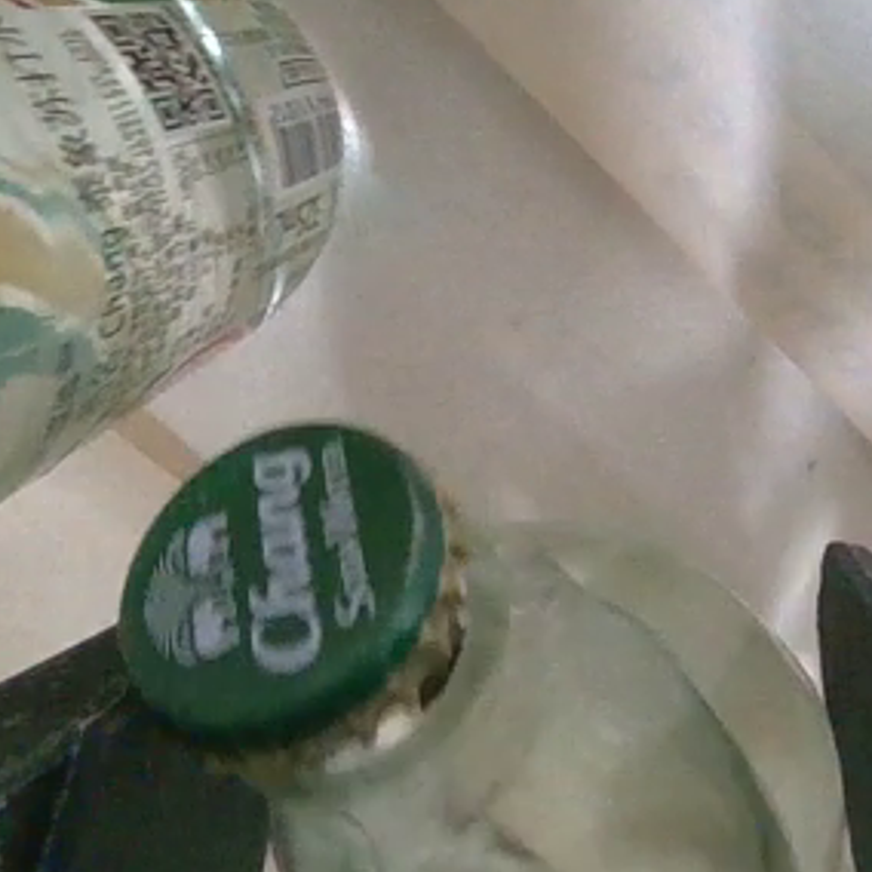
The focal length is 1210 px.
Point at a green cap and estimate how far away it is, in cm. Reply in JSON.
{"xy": [287, 575], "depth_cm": 9.1}
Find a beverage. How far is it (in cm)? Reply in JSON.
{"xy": [538, 756], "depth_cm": 10.9}
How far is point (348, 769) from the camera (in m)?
0.089
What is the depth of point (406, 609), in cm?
8.8
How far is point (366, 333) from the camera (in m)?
0.214
